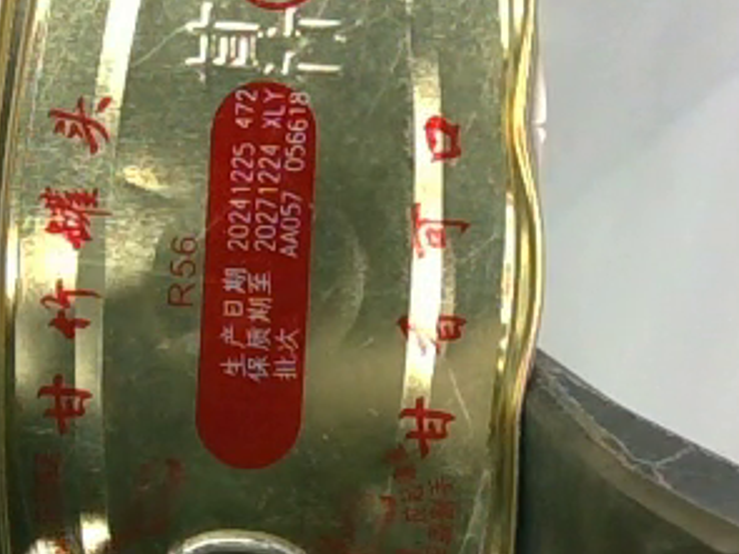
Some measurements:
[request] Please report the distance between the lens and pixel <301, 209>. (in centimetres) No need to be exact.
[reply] 12 cm
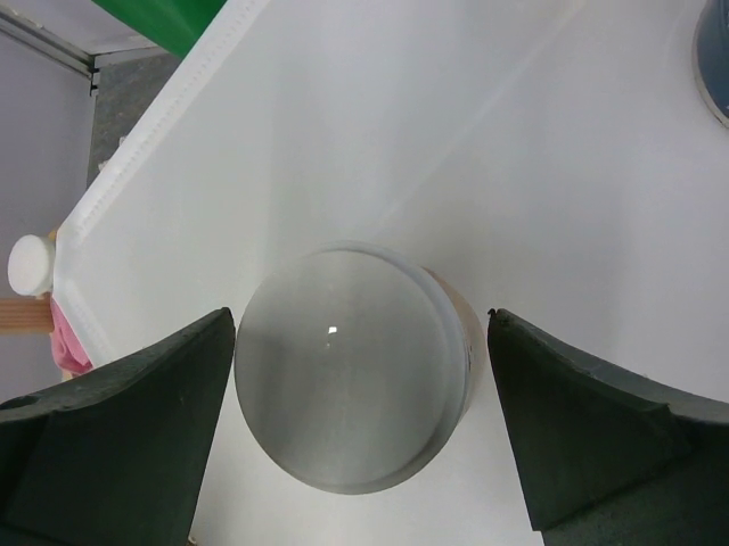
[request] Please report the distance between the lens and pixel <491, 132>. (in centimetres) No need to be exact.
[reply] 18 cm
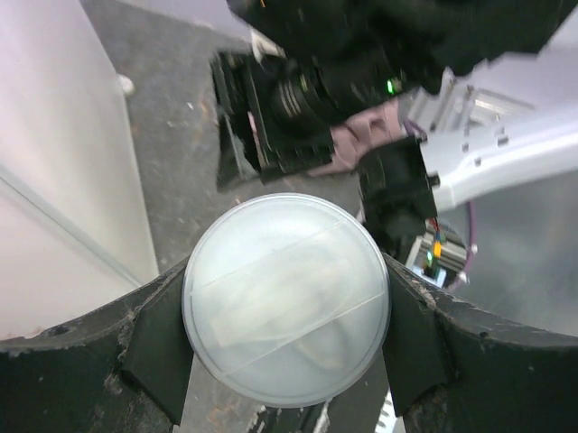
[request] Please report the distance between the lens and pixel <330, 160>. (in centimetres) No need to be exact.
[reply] 32 cm
